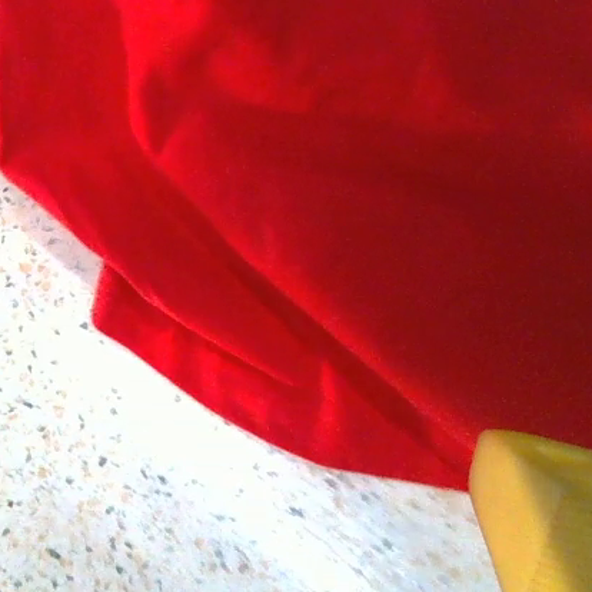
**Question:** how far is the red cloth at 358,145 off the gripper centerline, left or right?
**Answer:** 3.5 centimetres to the right, more or less.

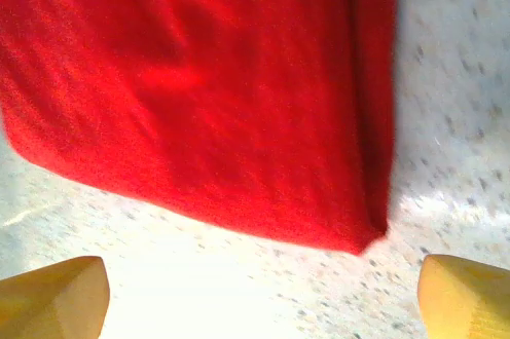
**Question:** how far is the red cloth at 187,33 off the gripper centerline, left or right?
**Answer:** 2.5 centimetres to the left, more or less.

